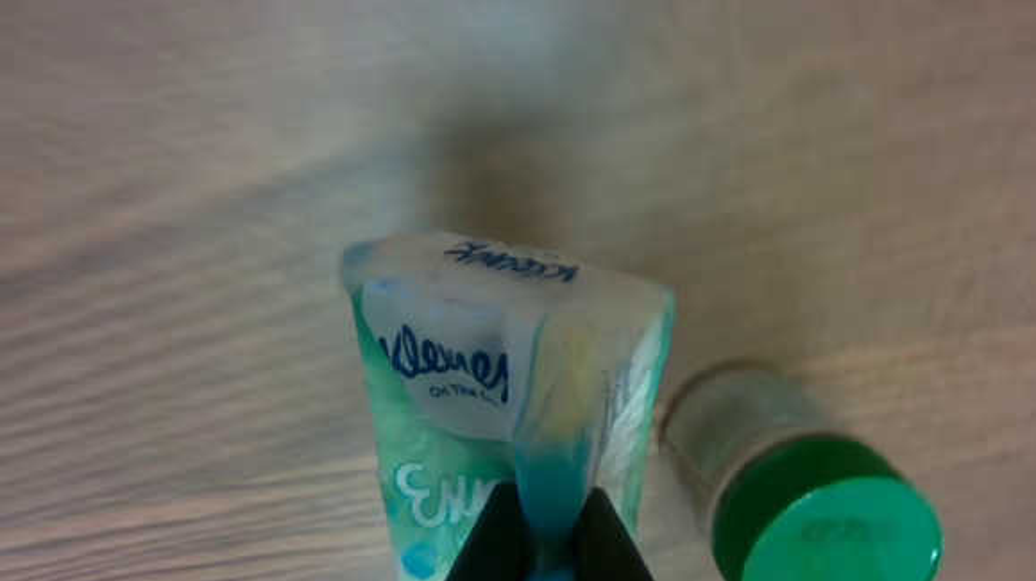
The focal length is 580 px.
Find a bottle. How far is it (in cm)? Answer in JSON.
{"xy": [820, 530], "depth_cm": 16.8}
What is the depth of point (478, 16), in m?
0.189
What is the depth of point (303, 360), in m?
0.217
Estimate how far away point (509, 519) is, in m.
0.080
